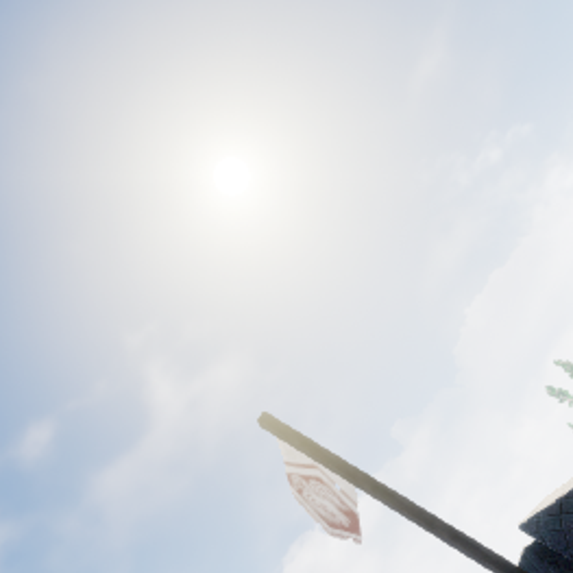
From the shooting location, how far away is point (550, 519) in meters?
7.02

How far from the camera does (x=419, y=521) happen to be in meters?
8.26

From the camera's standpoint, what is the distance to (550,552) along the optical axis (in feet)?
28.7

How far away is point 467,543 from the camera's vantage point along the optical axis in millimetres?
7955
